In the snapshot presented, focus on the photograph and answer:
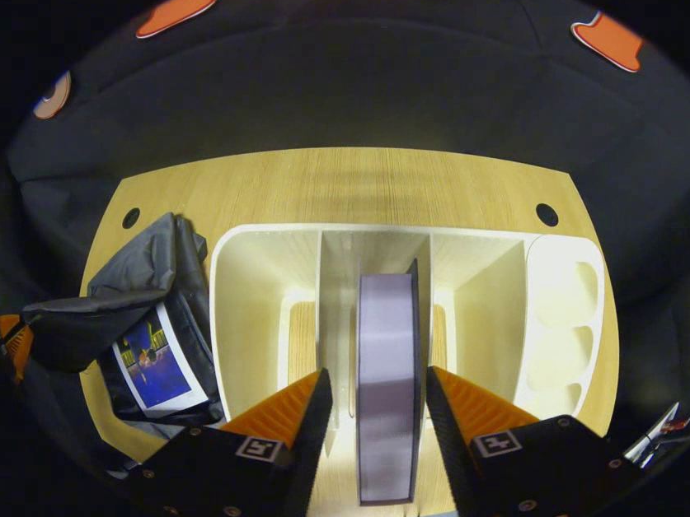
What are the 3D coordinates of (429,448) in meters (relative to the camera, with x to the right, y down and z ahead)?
(0.107, 0.289, 0.253)

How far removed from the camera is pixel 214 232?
41.0 centimetres

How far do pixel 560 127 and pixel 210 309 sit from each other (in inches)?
22.81

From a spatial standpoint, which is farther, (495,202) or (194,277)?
(495,202)

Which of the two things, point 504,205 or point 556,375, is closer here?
point 556,375

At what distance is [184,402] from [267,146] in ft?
1.649

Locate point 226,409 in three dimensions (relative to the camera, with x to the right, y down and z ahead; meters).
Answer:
(-0.108, 0.146, 0.177)

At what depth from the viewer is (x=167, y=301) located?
309mm

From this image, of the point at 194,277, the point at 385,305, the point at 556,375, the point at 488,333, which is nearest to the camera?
the point at 385,305

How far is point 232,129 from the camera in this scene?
1.281 feet

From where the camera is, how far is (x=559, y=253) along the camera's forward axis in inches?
6.71

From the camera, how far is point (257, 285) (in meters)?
0.265

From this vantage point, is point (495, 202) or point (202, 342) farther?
point (495, 202)

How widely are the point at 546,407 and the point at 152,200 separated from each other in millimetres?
739

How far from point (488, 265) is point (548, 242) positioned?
72 millimetres

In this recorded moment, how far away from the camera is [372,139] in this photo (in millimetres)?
434

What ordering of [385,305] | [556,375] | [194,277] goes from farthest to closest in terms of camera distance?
[194,277]
[556,375]
[385,305]

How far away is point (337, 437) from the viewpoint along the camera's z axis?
0.274 metres

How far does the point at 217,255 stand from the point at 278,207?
0.826 ft

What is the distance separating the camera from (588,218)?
386 mm

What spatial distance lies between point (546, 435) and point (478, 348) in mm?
211

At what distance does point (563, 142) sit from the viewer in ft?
1.061

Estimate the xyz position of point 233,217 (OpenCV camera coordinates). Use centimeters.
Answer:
(-19.1, -8.0, 42.0)
